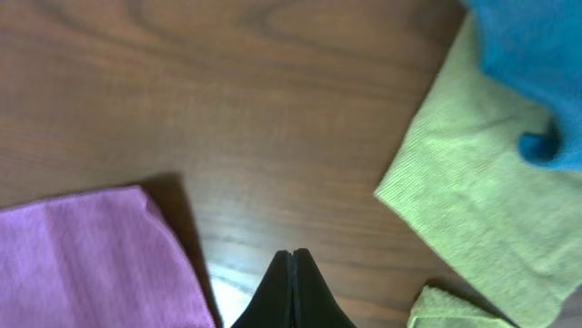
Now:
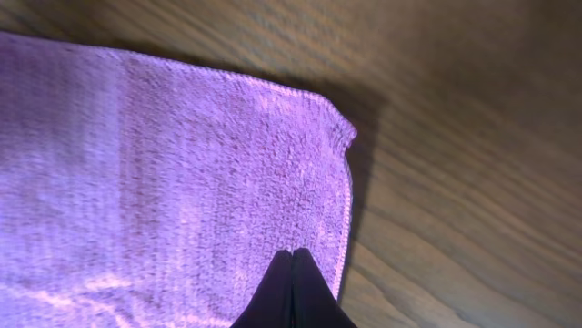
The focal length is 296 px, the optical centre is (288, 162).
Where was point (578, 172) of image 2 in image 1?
[299, 172]
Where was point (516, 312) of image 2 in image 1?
[323, 269]
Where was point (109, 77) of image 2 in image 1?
[45, 216]
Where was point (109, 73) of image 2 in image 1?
[44, 214]
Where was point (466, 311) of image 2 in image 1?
hidden
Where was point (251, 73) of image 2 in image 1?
[112, 187]
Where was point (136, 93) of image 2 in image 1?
[61, 219]
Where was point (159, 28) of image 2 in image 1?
[62, 183]
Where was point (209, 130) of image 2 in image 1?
[102, 225]
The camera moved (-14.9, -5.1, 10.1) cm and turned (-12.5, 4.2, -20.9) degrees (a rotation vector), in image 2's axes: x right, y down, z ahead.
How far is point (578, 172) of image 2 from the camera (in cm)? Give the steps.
Match in image 1: (299, 172)
Lens distortion: small
Without the rotation = (299, 172) rotated by (12.5, -4.2, 20.9) degrees = (285, 108)
Shift in x = 285 − 578 = -293 px
Pixels from centre = 285 − 288 = -3 px
Depth = (focal length × move right − pixels from centre × move ahead) / shift = (296 × (-14.9) − (-3) × 10.1) / (-293) = (-4410.4 − (-30.3)) / (-293) = -4380.1 / (-293) = 14.9 cm
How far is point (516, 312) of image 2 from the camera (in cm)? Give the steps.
Match in image 1: (323, 269)
Lens distortion: small
Without the rotation = (323, 269) rotated by (12.5, -4.2, 20.9) degrees = (273, 203)
Shift in x = 273 − 516 = -243 px
Pixels from centre = 273 − 288 = -15 px
Depth = (focal length × move right − pixels from centre × move ahead) / shift = (296 × (-14.9) − (-15) × 10.1) / (-243) = (-4410.4 − (-151.5)) / (-243) = -4258.9 / (-243) = 17.5 cm
